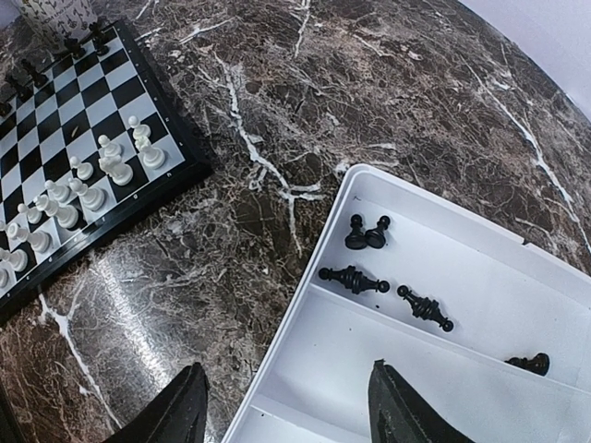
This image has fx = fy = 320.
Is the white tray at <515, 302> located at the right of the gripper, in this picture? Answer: yes
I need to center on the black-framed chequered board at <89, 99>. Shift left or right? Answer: left
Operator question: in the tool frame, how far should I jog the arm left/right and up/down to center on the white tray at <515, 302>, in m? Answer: right: 0.177; down: 0.054
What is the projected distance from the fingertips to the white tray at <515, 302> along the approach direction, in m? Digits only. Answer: 0.089
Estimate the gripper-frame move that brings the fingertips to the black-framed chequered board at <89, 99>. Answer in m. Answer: left: 0.203; up: 0.087; forward: 0.229
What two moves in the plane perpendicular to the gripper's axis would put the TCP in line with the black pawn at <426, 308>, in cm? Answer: right: 9.2; down: 4.7
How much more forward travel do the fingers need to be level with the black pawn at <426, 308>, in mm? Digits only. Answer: 86
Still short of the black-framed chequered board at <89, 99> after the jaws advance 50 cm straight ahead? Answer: no
